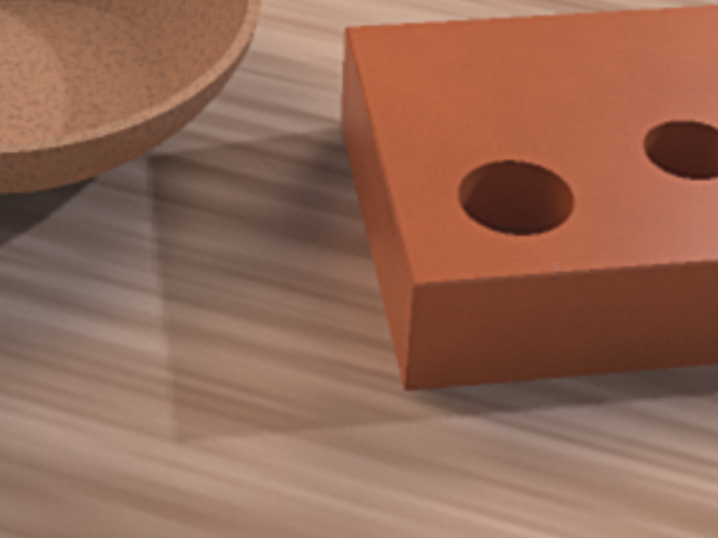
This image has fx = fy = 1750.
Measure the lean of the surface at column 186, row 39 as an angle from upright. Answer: 46°
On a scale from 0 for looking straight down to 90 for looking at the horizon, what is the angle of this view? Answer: 48°
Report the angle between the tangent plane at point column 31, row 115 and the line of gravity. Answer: 90°
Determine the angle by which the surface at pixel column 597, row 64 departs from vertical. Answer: 90°
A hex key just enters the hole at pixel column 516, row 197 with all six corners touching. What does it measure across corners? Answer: 2 cm
